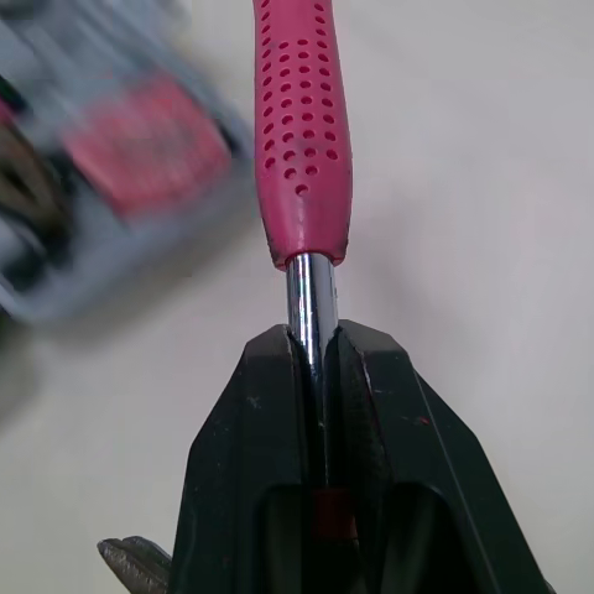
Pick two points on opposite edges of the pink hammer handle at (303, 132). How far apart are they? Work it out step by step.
Real span ≈ 2.0 cm
Edges: (256, 134), (348, 132)
Span in the image = √((348 - 256)² + (134 - 132)²) = 92 px
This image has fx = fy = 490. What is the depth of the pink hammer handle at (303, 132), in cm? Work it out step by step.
Depth = focal length × real span / span in the image = 490 × 2.0 / 92 = 10.7 cm
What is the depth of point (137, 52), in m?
0.220
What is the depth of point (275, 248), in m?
0.099
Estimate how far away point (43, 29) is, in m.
0.230
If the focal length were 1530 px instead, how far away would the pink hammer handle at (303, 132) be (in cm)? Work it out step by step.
Depth = focal length × real span / span in the image = 1530 × 2.0 / 92 = 33.3 cm
